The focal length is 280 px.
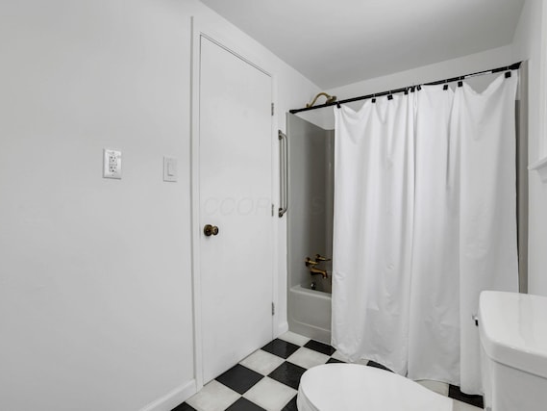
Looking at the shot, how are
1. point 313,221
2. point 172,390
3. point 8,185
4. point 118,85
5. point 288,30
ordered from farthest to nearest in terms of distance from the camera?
point 313,221
point 288,30
point 172,390
point 118,85
point 8,185

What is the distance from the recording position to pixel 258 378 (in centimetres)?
170

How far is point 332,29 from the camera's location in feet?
6.24

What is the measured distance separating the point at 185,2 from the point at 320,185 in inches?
69.6

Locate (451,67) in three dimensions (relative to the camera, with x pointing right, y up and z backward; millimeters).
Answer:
(1446, 1121, -2346)

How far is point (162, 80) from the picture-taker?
4.60 feet

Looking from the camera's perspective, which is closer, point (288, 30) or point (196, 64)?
point (196, 64)

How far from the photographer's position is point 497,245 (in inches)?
63.1

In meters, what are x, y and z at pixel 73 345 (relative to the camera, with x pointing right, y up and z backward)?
(-0.79, -0.55, -1.08)

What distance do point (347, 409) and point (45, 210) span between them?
4.17 ft

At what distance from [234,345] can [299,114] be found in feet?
6.18

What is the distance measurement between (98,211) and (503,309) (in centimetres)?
139

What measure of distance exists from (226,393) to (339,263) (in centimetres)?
109

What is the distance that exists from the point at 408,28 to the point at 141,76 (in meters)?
1.73

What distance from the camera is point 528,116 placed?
59.9 inches

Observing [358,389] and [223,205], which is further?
[223,205]

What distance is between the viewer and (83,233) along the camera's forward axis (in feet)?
3.64

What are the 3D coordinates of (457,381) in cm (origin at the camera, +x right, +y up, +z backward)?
(107, -103, -168)

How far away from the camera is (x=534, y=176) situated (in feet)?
4.51

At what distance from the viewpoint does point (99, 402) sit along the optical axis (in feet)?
3.79

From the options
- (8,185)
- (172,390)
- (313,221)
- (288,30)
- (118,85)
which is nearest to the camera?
(8,185)

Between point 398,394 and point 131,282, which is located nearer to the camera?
point 398,394

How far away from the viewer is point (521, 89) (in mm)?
1546
